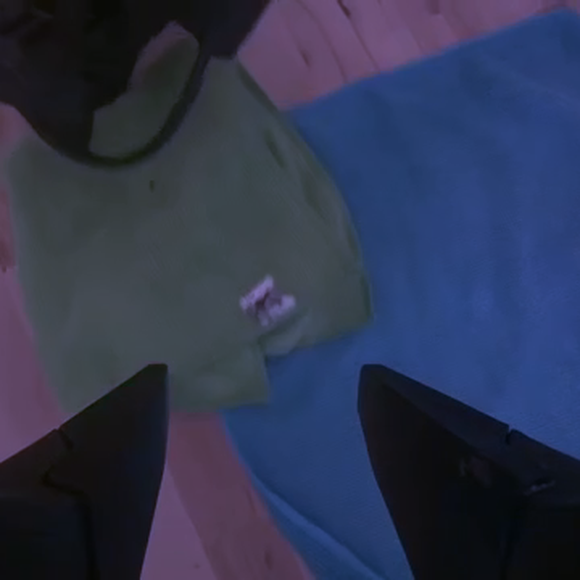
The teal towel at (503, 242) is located 245 mm from the end effector's fingertips.
